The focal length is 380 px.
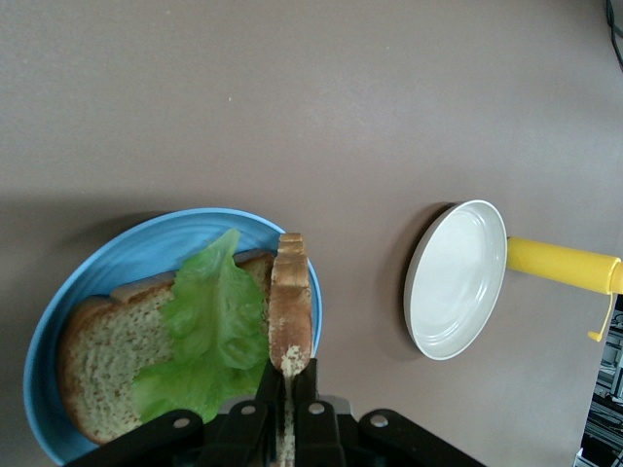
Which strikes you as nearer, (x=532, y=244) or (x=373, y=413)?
(x=373, y=413)

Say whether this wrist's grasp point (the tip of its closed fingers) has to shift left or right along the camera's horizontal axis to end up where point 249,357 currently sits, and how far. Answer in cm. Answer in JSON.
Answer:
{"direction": "left", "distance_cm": 3.1}

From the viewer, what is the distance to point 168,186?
0.246 metres

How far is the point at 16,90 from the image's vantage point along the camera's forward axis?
191 millimetres

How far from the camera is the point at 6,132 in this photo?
192 mm

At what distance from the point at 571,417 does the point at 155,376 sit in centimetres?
116.4

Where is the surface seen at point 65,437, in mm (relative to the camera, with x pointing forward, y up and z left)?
(223, -119, 148)

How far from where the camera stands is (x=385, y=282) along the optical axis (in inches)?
15.77

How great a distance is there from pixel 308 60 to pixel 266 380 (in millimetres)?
242

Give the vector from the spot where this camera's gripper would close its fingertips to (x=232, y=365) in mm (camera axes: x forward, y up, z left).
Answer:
(72, -18, 41)

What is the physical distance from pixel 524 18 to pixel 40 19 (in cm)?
50.1

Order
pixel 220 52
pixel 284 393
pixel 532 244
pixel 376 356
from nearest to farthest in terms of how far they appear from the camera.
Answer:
pixel 284 393 → pixel 220 52 → pixel 376 356 → pixel 532 244

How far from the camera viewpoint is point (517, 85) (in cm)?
47.8

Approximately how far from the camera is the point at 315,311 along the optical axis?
32.2 centimetres

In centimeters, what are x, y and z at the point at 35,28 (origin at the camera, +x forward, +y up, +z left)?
(19.0, 10.6, 14.2)

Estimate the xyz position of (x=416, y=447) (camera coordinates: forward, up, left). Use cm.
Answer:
(9.7, -5.4, -2.6)

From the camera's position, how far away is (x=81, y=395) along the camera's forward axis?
0.219m

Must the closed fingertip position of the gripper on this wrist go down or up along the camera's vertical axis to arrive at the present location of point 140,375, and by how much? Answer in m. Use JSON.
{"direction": "down", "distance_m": 0.022}

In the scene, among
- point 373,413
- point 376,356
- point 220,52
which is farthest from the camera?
point 376,356

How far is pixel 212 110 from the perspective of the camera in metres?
0.253

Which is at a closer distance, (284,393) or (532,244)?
(284,393)

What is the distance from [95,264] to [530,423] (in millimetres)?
906

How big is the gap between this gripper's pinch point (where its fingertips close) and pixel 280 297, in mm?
38

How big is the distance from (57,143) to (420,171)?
12.49 inches

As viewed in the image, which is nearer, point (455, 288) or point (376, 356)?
point (376, 356)

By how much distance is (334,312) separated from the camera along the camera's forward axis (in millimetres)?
364

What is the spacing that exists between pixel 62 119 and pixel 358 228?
24.3 cm
